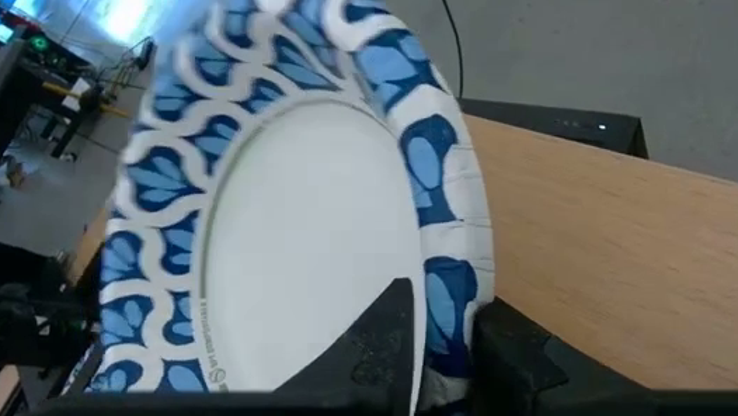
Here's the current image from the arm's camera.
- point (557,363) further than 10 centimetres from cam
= No.
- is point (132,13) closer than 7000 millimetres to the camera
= Yes.
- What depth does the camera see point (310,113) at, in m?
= 0.157
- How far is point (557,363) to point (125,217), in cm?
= 17.4
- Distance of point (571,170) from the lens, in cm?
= 14.5
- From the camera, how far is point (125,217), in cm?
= 18.6
